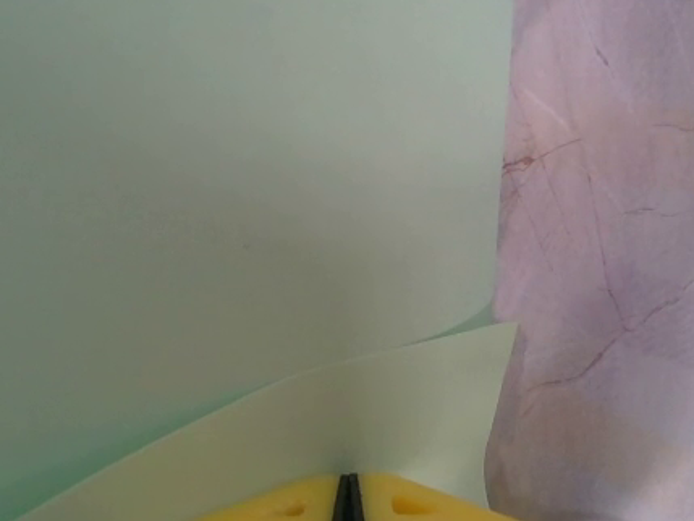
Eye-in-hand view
**At what distance from the camera does the spot at pixel (x=502, y=489) appear? Answer in a sentence.**
It's about 0.122m away.

**At what distance from the camera does the spot at pixel (x=2, y=479) appear? Answer in a sentence.**
It's about 0.062m away.

**At what distance from the camera does the spot at pixel (x=481, y=335) appear? Answer in a sentence.**
It's about 0.105m away.

**At what distance from the camera does the spot at pixel (x=279, y=91) appear? Answer in a sentence.**
It's about 0.070m away.

**At what distance from the camera does the spot at pixel (x=356, y=455) appear? Answer in a sentence.**
It's about 0.094m away.

**At what distance from the camera does the spot at pixel (x=432, y=131) appear? Answer in a sentence.**
It's about 0.086m away.

